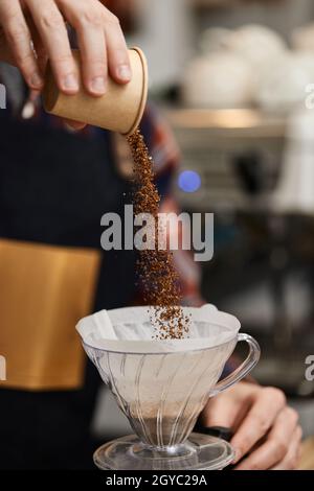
How far is it from the brown cup near (107, 106) over to the pour over coffee dripper near (165, 387)? No need to be exact. Spell it out.
=> Twenty centimetres
What's the camera's distance to the brown cup near (107, 106)? No need to be exact. Spell it out.
=> Ninety-four centimetres
Kindly provide the distance between the white paper filter near (143, 331) and the dripper base near (165, 456). No need to be exact. Spell it out.
=> Nine centimetres
How far off is the white paper filter from whoever took this picture? No need to be exact. Spell it out.
=> Ninety-eight centimetres
How far is the surface at (230, 329) from the surface at (104, 111)? No need to be exact. Spell it out.
=> Eighteen centimetres
